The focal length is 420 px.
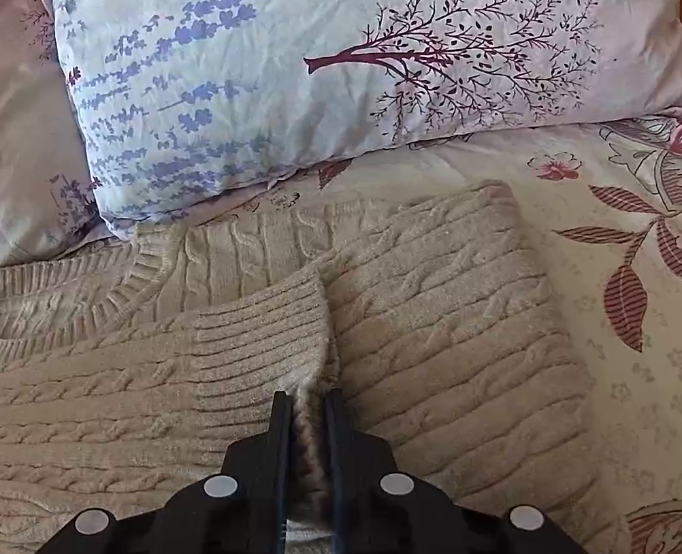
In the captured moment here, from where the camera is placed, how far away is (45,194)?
21.3 cm

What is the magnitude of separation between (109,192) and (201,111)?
0.262ft

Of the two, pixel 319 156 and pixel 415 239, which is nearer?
pixel 415 239

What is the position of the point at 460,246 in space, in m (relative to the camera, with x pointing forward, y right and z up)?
(0.138, 0.040, 0.010)

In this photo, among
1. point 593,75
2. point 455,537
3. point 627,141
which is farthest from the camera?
point 627,141

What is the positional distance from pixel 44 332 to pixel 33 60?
0.167 metres

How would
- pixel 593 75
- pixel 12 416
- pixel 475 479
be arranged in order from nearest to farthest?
pixel 475 479 → pixel 12 416 → pixel 593 75

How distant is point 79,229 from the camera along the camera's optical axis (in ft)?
0.793

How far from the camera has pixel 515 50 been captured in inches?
6.10

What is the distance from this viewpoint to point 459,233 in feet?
0.461

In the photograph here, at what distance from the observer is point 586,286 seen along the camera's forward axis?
13.7 cm

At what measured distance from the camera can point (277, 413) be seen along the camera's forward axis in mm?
105

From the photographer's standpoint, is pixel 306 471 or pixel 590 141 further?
pixel 590 141

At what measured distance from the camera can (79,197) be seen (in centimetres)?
22.9

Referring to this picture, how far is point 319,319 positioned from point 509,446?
0.068 m

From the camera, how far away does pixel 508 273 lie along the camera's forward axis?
0.413 ft

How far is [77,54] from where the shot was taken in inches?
6.57

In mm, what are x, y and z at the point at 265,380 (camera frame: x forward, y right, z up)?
(123, -23, -31)

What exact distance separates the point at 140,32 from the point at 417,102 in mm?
136

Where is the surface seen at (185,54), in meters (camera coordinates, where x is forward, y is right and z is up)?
(0.163, -0.069, 0.103)

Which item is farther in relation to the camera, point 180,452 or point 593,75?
point 593,75

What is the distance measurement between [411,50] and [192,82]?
0.323 ft

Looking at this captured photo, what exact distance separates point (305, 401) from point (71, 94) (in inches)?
8.57
